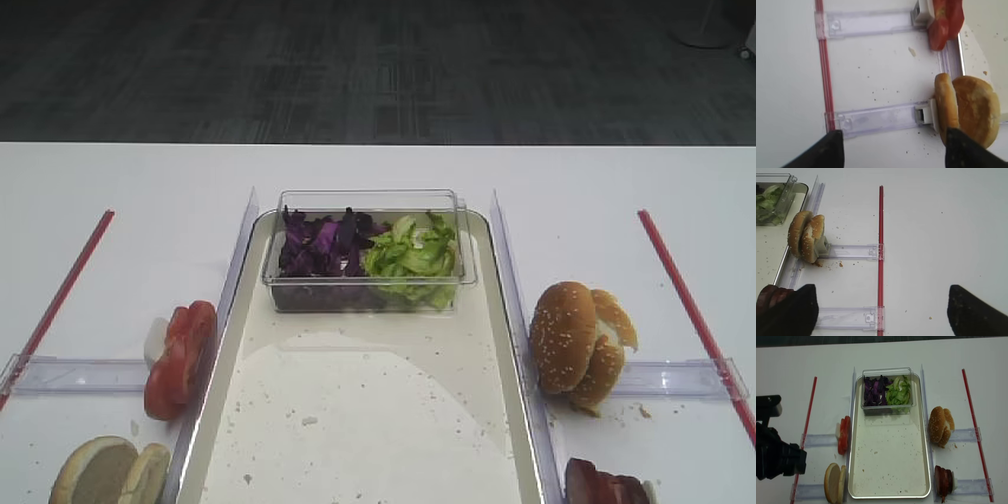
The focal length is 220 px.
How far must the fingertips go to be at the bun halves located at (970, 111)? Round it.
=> 6 inches.
